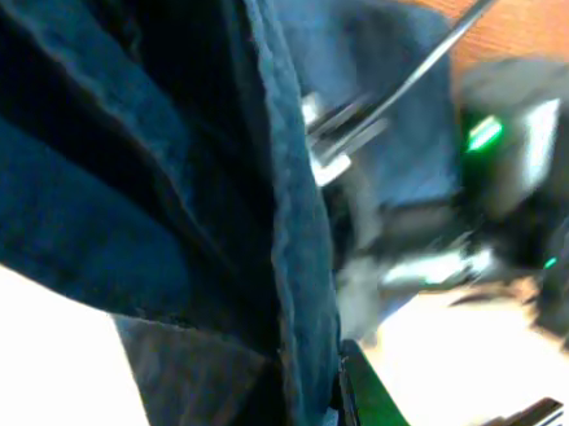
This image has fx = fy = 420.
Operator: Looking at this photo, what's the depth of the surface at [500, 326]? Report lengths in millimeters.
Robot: Maybe 500 mm.
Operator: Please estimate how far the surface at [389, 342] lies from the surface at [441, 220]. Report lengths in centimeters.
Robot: I'd say 21 cm.
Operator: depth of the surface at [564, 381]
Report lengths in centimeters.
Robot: The surface at [564, 381] sits about 62 cm away.
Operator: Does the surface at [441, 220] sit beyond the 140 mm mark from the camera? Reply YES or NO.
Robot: YES
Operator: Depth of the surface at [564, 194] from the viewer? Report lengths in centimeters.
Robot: It's roughly 18 cm from the lens.
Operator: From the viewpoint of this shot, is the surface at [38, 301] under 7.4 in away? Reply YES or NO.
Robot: NO
